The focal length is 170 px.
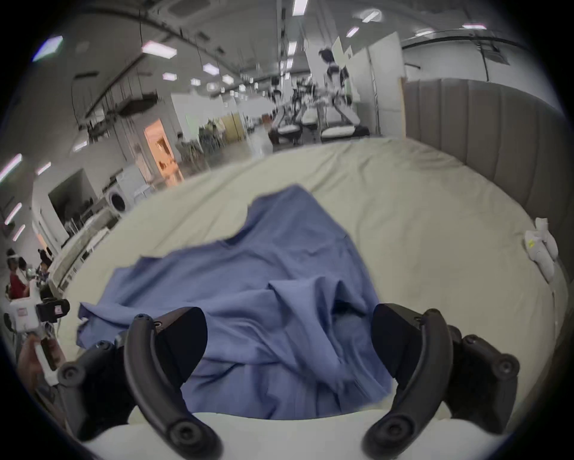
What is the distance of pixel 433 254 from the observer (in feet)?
0.57

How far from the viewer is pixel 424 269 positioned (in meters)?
0.17

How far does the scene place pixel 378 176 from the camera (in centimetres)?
36.7

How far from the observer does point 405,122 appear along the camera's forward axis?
68.3cm

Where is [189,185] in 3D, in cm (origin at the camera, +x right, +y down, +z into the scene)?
(-56.9, -26.0, 87.7)

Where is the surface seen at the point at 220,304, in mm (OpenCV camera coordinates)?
(-81, 91, 185)

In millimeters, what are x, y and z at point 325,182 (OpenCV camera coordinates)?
(96, -119, 407)

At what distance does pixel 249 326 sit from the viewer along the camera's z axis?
169mm

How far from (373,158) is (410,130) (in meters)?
0.56

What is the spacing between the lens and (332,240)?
0.816ft

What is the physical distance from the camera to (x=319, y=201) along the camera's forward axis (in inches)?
13.45

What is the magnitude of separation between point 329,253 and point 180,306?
0.798 ft

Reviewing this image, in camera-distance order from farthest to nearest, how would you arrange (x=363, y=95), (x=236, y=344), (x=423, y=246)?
(x=363, y=95), (x=423, y=246), (x=236, y=344)

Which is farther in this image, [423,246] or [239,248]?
[239,248]

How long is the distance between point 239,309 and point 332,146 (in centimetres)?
73.1

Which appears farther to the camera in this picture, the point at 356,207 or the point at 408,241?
the point at 356,207

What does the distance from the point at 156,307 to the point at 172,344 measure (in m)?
0.25

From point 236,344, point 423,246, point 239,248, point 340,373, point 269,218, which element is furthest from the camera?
point 269,218

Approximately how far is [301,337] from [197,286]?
187 millimetres

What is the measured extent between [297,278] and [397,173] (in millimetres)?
369

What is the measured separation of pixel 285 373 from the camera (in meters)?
0.13

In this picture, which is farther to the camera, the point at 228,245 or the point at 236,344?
the point at 228,245

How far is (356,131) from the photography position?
6.423ft
